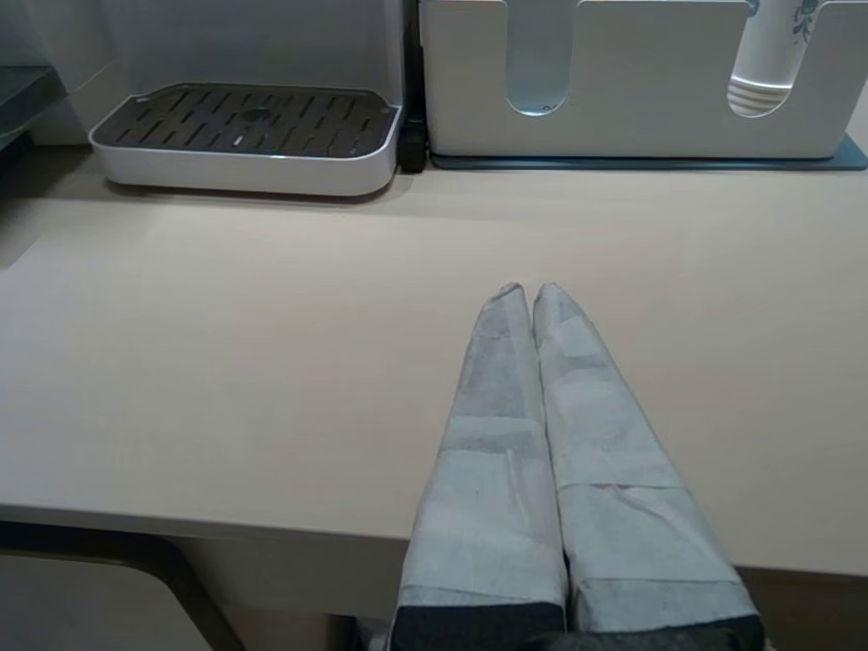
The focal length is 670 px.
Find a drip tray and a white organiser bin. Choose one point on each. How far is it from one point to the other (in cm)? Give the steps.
Drip tray: at (220, 118), depth ≈ 44.0 cm
White organiser bin: at (644, 108), depth ≈ 42.8 cm
Offset across the image ≈ 27.6 cm
Depth offset = 44.0 - 42.8 = 1.2 cm
Distance = √(offset across the image² + depth offset²) = √(27.6² + 1.2²) = 27.6 cm
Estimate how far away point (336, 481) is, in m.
0.276
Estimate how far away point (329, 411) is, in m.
0.302
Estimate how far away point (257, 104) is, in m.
0.456
